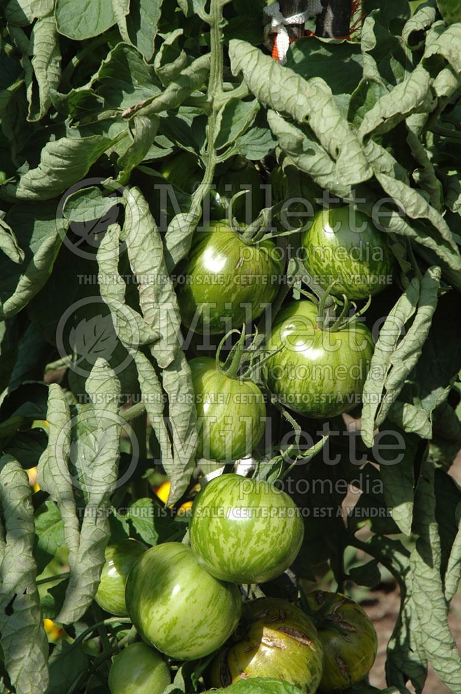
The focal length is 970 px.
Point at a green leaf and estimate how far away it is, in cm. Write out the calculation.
Location: (167, 330)
Edges: (134, 188), (181, 493)
Span in pixels = √((181 − 134)² + (493 − 188)²) = 309 px
True span ≈ 13.8 cm
Depth = focal length × true span / span in pixels = 970 × 13.8 / 309 = 43.3 cm
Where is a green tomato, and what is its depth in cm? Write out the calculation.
Location: (180, 603)
Edges: (137, 561), (222, 643)
Span in pixels = √((222 − 137)² + (643 − 561)²) = 118 px
True span ≈ 5.4 cm
Depth = focal length × true span / span in pixels = 970 × 5.4 / 118 = 44.4 cm
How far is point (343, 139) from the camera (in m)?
0.402
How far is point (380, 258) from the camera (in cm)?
44.9
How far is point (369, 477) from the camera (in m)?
0.552
